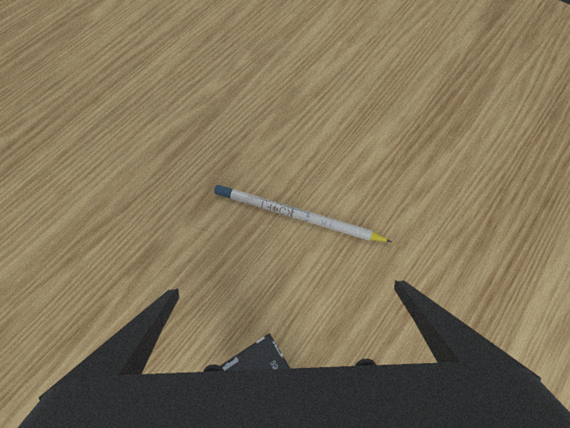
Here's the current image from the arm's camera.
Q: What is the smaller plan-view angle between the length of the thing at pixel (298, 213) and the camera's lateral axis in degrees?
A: 18°
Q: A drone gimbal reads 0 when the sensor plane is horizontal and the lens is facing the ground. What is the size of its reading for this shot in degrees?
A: 23°
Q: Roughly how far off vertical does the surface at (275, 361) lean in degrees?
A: 90°
